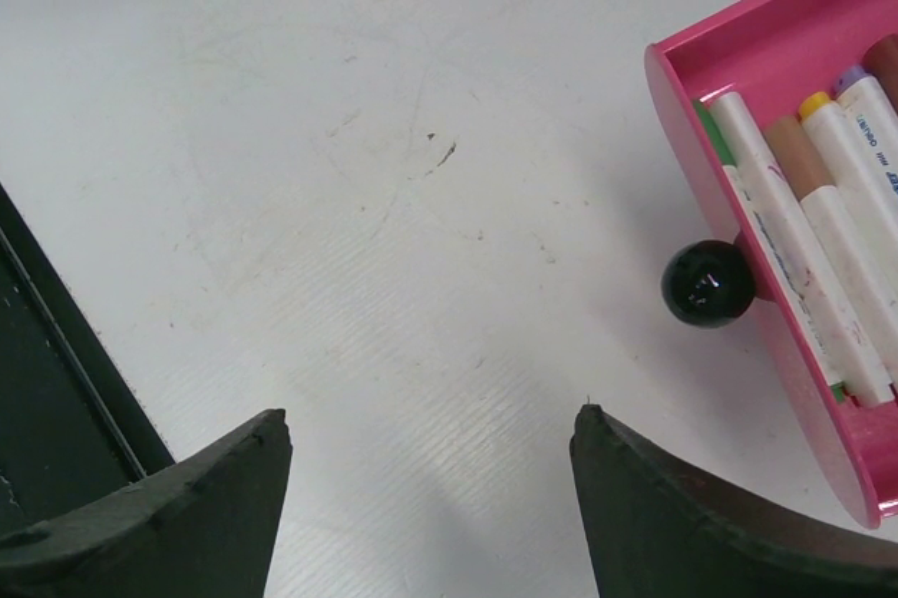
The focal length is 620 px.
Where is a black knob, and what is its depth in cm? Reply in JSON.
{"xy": [706, 276], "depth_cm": 20.6}
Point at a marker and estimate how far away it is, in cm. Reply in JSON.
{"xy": [808, 268], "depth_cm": 21.0}
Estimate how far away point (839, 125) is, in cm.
21.2
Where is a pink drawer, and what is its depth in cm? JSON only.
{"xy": [771, 49], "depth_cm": 22.6}
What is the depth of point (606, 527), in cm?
12.1
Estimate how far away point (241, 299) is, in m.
0.364
